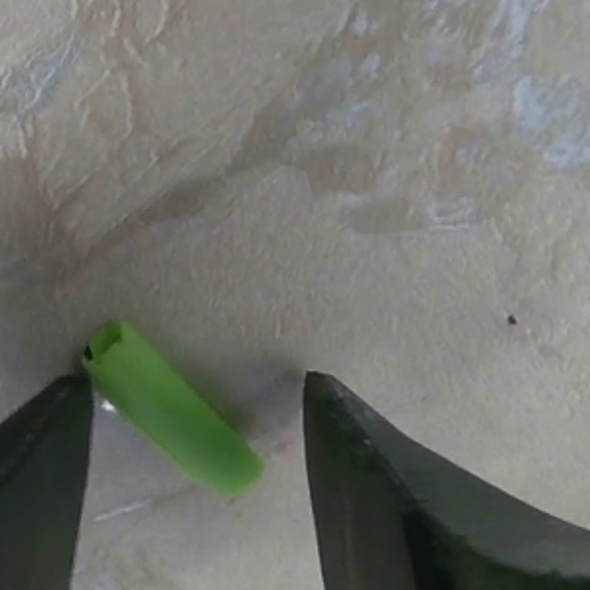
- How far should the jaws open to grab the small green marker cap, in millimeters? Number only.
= 12
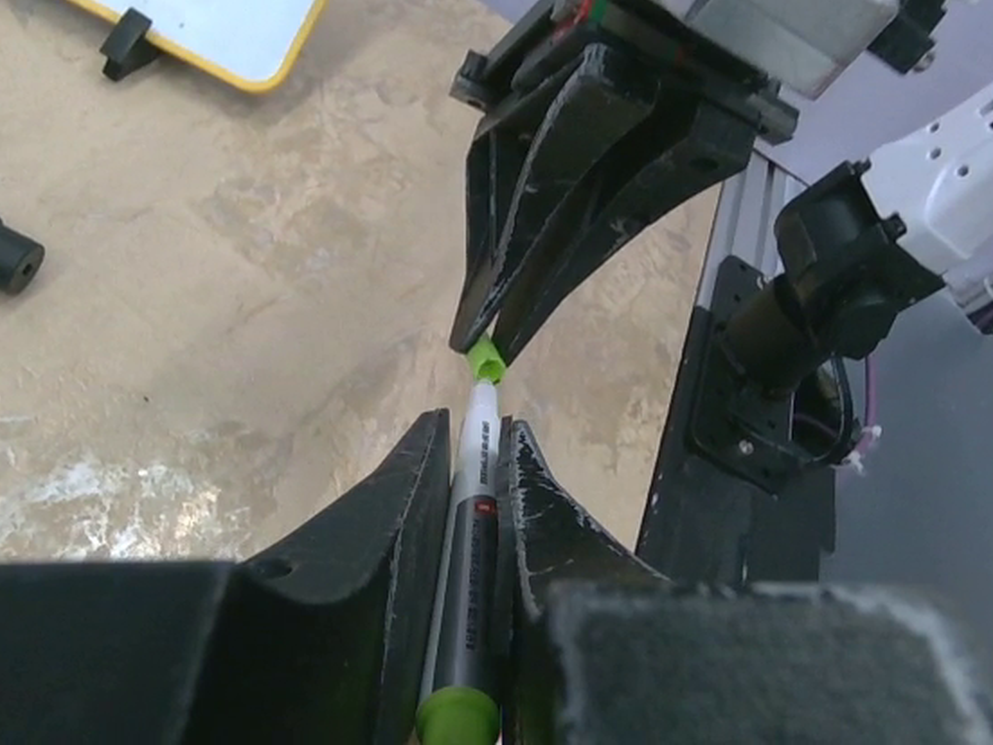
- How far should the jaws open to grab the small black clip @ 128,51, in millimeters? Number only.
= 37
